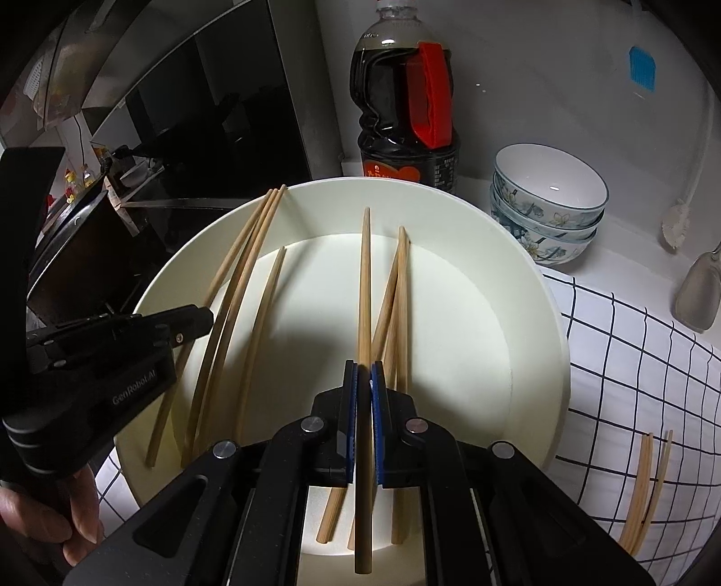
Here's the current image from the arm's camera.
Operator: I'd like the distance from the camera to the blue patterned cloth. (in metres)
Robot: no blue patterned cloth in view
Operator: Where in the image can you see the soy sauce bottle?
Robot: <406, 103>
